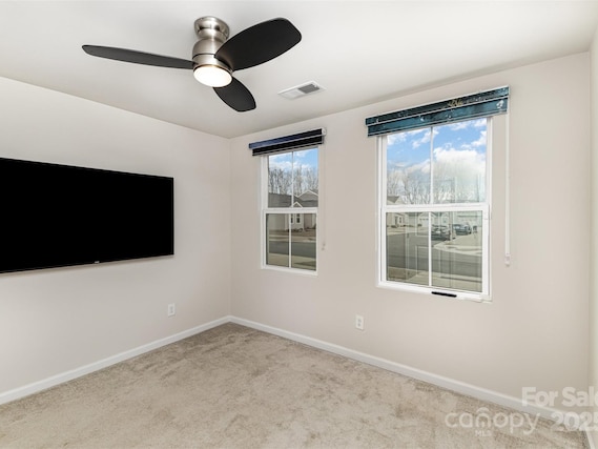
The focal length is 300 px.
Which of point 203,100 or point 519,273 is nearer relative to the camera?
point 519,273

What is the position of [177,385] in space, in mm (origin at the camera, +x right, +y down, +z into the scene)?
(-1029, 1354, 2529)

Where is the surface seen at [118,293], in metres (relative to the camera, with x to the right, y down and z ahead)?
(-1.80, 0.69, 2.97)

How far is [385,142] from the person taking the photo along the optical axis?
114 inches

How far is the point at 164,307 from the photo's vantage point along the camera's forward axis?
3.36 metres

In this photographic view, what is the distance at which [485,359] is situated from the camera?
2.35 meters

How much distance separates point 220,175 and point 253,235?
91 cm

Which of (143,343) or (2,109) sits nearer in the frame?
(2,109)

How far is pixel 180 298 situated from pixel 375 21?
327 cm

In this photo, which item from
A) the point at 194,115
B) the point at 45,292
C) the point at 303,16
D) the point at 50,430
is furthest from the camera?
the point at 194,115

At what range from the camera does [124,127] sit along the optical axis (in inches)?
118

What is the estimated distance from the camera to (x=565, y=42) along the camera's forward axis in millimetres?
1886

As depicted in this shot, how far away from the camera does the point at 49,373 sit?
2.51 metres

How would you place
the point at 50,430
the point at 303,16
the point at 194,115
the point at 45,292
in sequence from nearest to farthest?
the point at 303,16, the point at 50,430, the point at 45,292, the point at 194,115

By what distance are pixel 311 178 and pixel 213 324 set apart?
2258 millimetres

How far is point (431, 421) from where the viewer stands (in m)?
2.10

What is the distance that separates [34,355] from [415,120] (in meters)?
3.72

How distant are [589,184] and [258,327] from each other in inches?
134

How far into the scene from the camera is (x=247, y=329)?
3.82 metres

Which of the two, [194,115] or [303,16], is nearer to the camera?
[303,16]

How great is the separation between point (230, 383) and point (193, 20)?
2631 mm

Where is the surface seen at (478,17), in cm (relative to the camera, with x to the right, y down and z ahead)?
(96, -111, 164)

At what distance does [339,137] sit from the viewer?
3109mm
